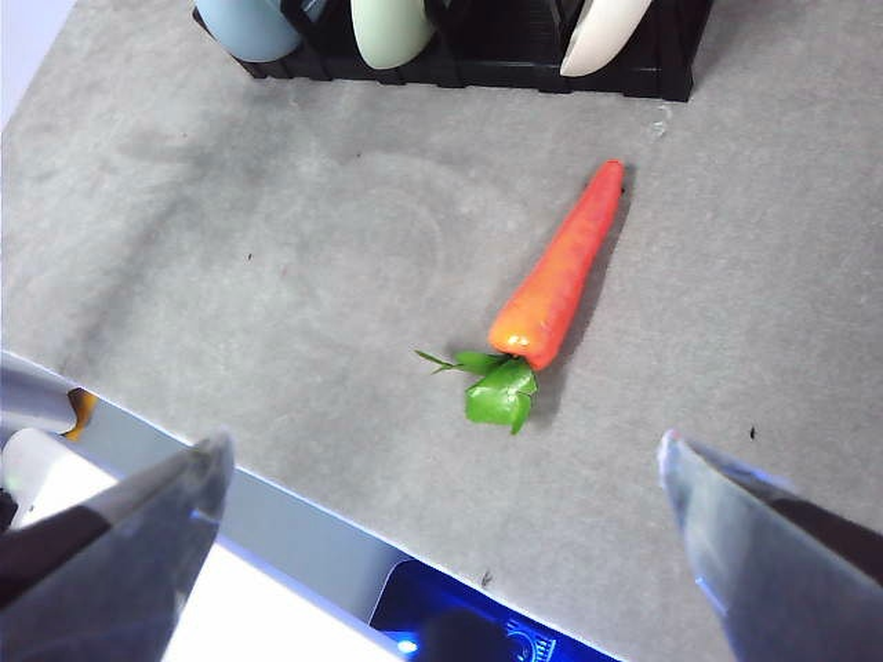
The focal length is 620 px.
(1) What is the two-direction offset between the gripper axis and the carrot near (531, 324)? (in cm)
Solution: Shift 4.5 cm to the right and 5.2 cm down.
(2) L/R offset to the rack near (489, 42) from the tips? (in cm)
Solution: Around 2.8 cm to the right.
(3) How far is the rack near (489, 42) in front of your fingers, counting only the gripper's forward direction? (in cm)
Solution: 39.7 cm or so.
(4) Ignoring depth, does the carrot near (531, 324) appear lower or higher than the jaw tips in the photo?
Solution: The carrot near (531, 324) is higher in the photo.
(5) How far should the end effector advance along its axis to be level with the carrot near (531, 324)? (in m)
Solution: About 0.212 m along the axis.
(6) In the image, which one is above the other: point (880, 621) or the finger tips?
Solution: In the image, the finger tips are above point (880, 621).
